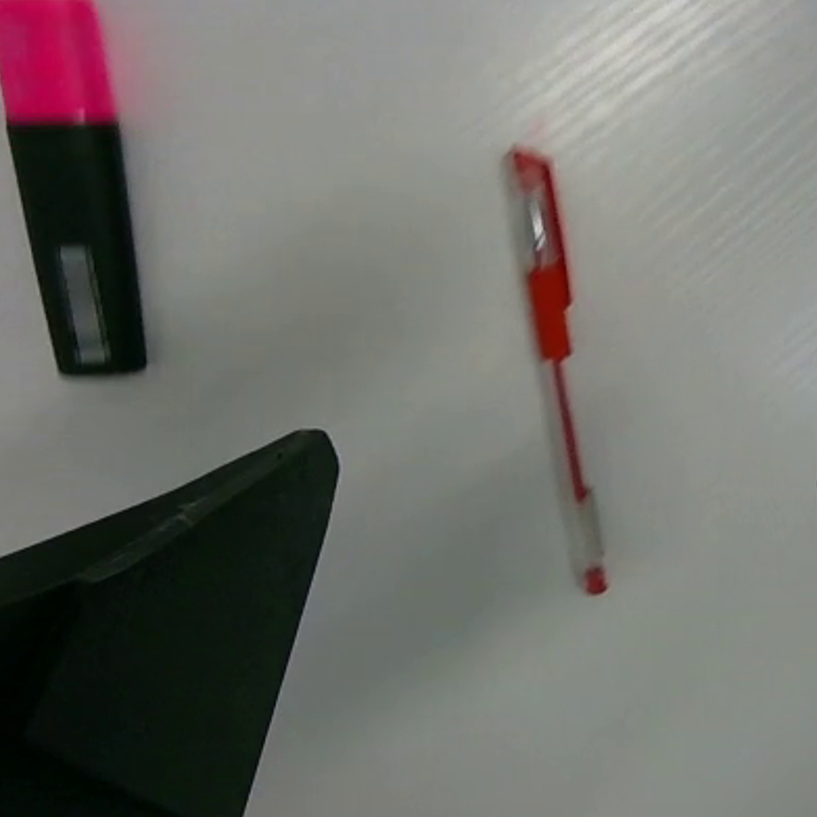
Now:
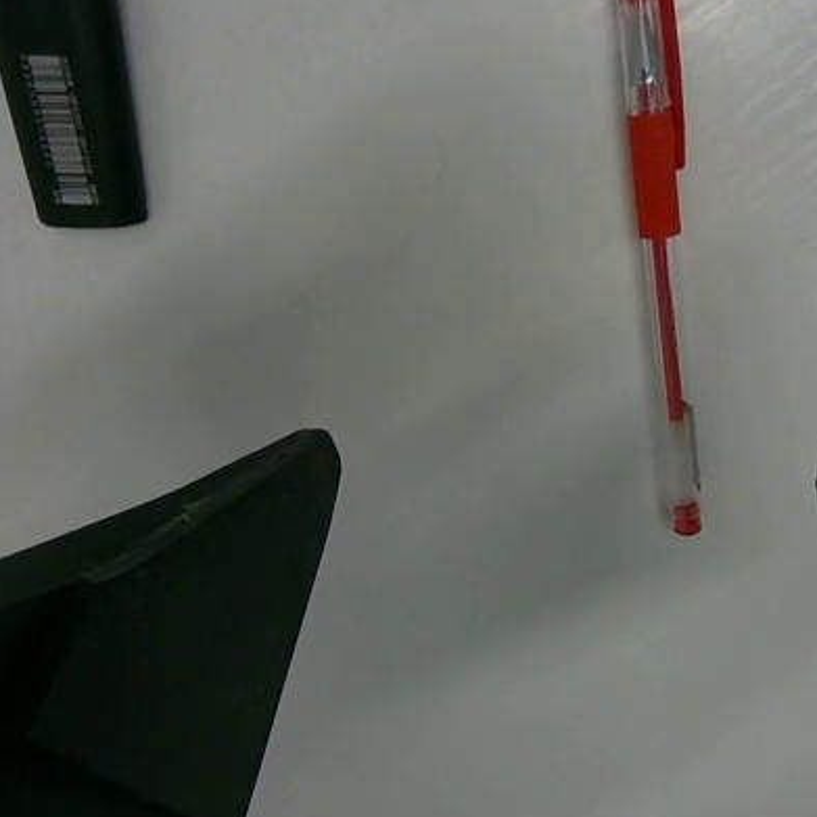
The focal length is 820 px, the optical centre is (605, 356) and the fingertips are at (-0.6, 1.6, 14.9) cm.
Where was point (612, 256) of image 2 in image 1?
[520, 376]
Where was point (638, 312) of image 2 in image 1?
[543, 418]
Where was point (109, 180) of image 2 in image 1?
[117, 337]
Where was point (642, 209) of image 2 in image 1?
[542, 340]
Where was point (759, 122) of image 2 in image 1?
[627, 266]
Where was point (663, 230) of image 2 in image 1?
[559, 354]
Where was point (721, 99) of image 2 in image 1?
[597, 250]
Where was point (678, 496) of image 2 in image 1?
[586, 562]
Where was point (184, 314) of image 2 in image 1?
[176, 440]
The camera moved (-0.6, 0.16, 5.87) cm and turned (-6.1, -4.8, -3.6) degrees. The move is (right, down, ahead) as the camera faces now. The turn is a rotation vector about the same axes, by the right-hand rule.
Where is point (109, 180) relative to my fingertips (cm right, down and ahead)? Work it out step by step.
In image 1: (117, 337)
Lens distortion: small
With the camera's turn undone = (117, 337) rotated by (6.1, 4.8, 3.6) degrees = (206, 224)
Disparity in x = 206 - 109 = 97 px
Pixels from centre = 206 - 605 = -399 px
Depth = (focal length * move right - pixels from centre * move ahead) / disparity = (820 * (-0.6) - (-399) * 5.87) / 97 = (-492 - (-2342.13)) / 97 = 1850.13 / 97 = 19.1 cm
Right of the camera ~ -11.7 cm
Down from the camera ~ -4.2 cm
Offset = (right, down, depth) - fingertips = (-11.7, -4.2, 19.1) - (-0.6, 1.6, 14.9) = (-11.1, -5.8, 4.2) cm
If I closed now, would that point be between the fingertips? no
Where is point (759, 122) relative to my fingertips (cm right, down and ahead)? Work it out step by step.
In image 1: (627, 266)
Lens distortion: small
With the camera's turn undone = (627, 266) rotated by (6.1, 4.8, 3.6) degrees = (706, 179)
Disparity in y = 179 - 122 = 57 px
Pixels from centre = 179 - 356 = -177 px
Depth = (focal length * move down - pixels from centre * move ahead) / disparity = (820 * 0.16 - (-177) * 5.87) / 57 = (131.2 - (-1038.99)) / 57 = 1170.19 / 57 = 20.5 cm
Right of the camera = (x - centre x) * depth / focal length = (759 - 605) * 20.5 / 820 = 3.9 cm
Down from the camera = (y - centre y) * depth / focal length = (122 - 356) * 20.5 / 820 = -5.8 cm
Offset = (right, down, depth) - fingertips = (3.9, -5.8, 20.5) - (-0.6, 1.6, 14.9) = (4.5, -7.4, 5.6) cm
If I closed now, would that point be between the fingertips? no
